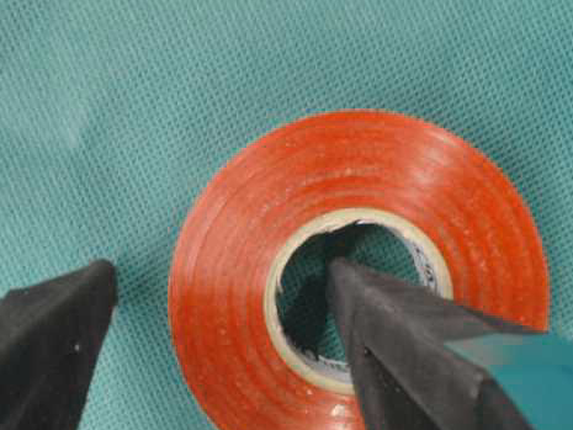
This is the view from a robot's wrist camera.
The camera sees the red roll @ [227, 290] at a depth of 154 millimetres.
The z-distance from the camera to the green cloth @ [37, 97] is 168 millimetres.
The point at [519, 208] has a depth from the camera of 157 millimetres.
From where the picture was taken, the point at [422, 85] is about 172 millimetres away.
